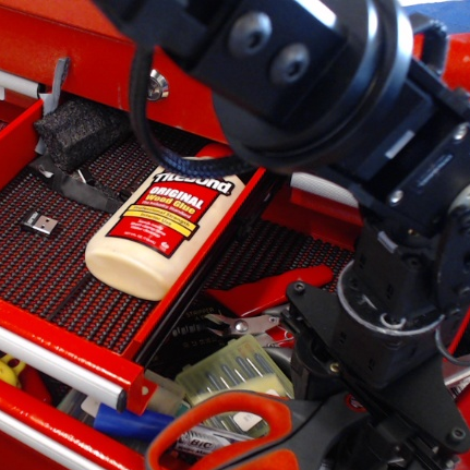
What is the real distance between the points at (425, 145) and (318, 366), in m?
0.15
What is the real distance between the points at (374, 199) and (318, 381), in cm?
16.8
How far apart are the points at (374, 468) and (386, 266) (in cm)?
11.5
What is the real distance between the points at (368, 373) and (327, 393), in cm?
7.5
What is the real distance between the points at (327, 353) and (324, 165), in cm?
17.7
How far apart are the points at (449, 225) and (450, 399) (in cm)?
10.9
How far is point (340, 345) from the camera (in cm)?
27.7
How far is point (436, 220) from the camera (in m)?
0.19
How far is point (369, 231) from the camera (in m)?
0.23
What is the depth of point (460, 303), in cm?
22.6
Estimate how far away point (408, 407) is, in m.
0.27
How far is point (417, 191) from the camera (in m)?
0.18
